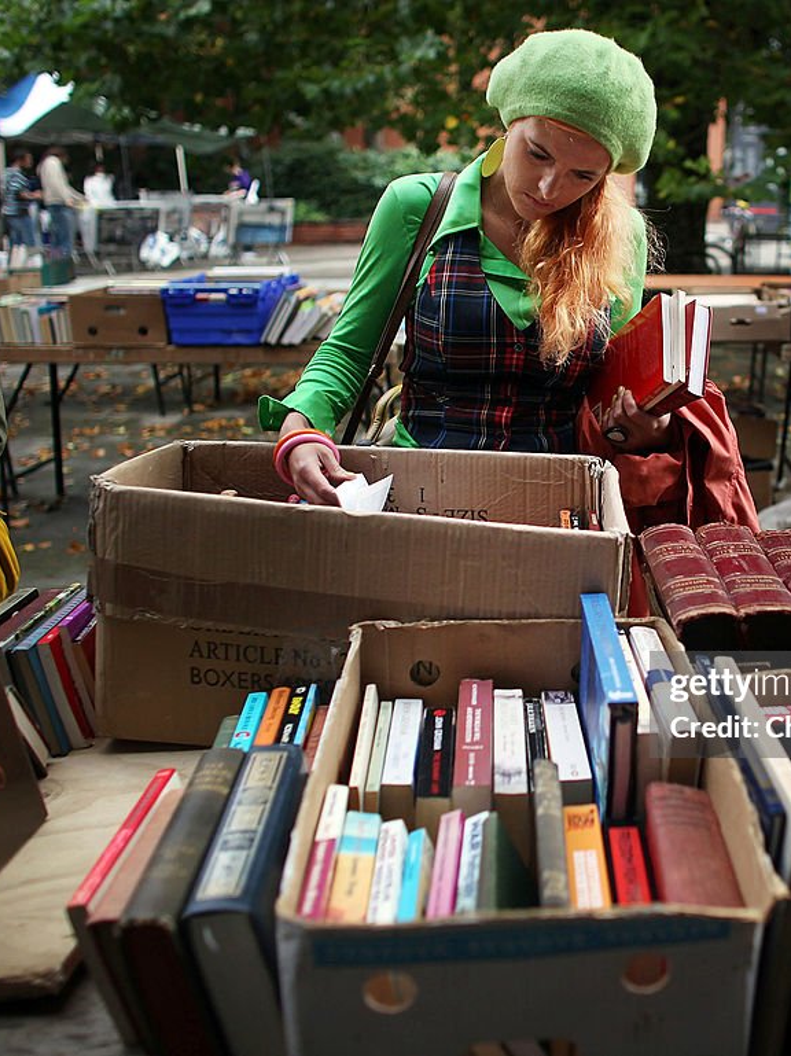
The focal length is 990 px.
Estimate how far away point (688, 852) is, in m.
1.241
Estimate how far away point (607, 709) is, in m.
1.354
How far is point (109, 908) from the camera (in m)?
1.224
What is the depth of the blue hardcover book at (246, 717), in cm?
159.6
